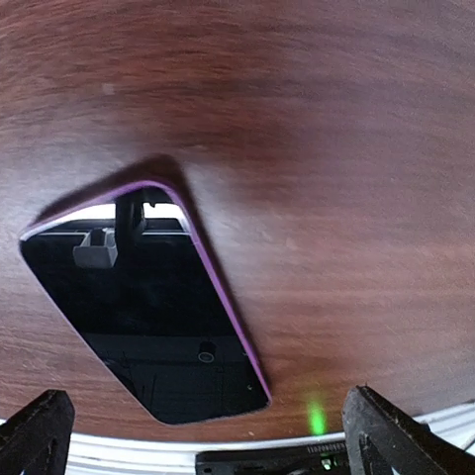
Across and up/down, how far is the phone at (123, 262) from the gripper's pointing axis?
Move the gripper 3.3 cm to the left and 2.4 cm up.
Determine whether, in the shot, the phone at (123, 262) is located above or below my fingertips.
In the shot, the phone at (123, 262) is above the fingertips.
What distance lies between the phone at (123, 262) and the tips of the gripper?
It measures 6.8 cm.
